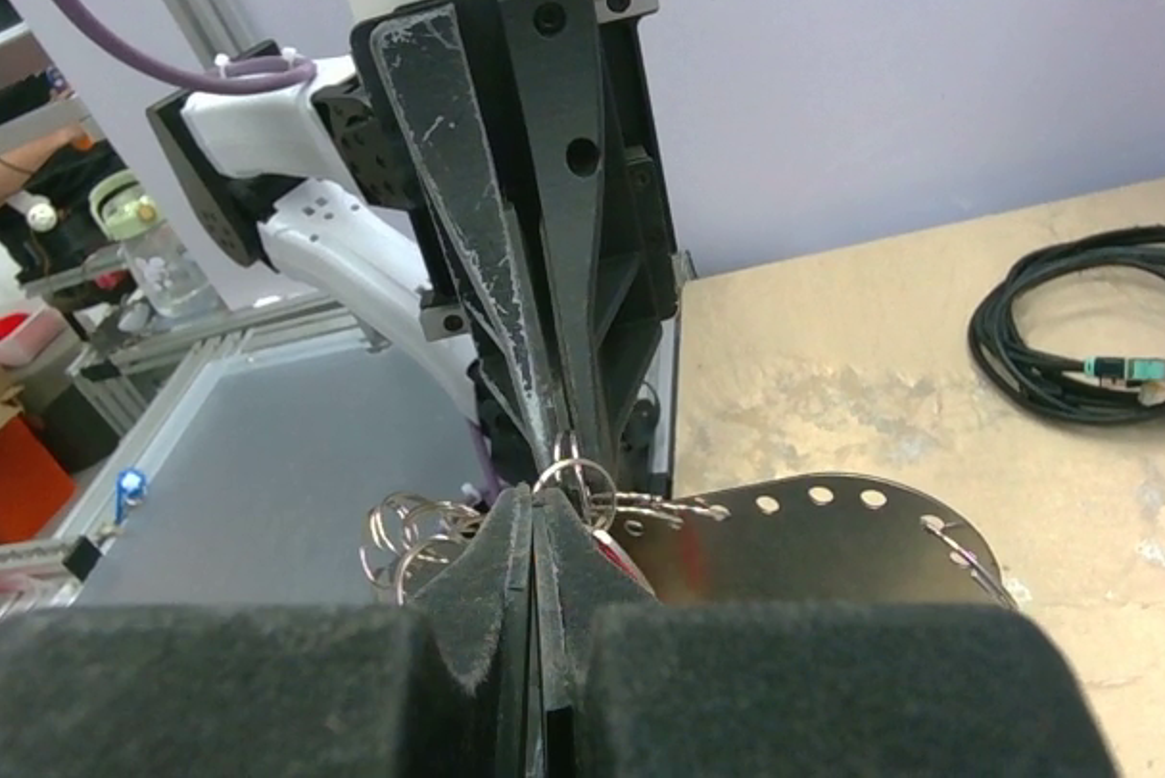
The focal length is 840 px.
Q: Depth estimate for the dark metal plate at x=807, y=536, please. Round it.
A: Looks like 15 cm.
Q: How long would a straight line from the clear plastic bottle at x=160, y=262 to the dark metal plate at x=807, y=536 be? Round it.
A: About 115 cm.
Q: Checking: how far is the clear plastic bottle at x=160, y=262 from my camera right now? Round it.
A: Its depth is about 114 cm.
